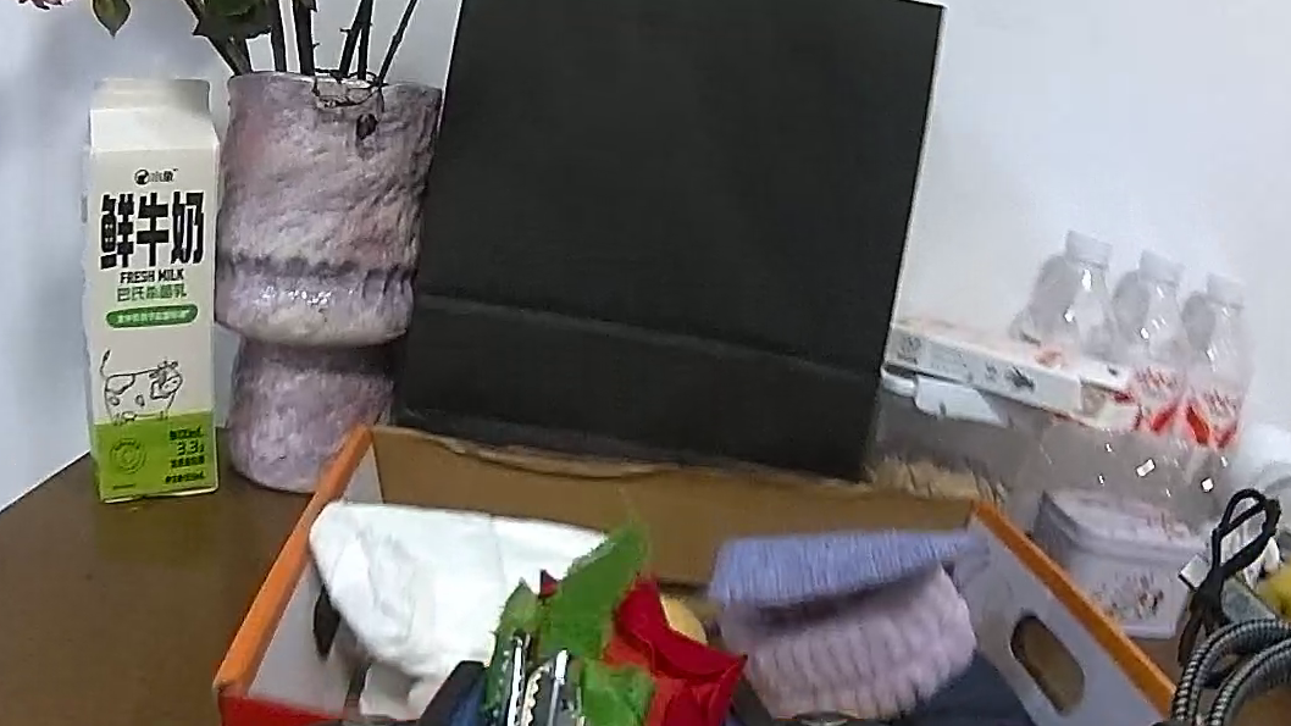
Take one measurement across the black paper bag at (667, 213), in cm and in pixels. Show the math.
Physical size ≈ 25.1 cm
Edges: (430, 177), (901, 249)
Size in the image = √((901 - 430)² + (249 - 177)²) = 476 px
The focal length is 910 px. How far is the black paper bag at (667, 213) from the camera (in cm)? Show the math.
Depth = focal length · physical size / size in the image = 910 · 25.1 / 476 = 48.0 cm
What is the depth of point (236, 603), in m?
0.399
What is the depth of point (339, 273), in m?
0.471
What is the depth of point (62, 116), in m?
0.564
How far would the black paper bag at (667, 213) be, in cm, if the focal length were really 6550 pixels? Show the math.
Depth = focal length · physical size / size in the image = 6550 · 25.1 / 476 = 345.4 cm
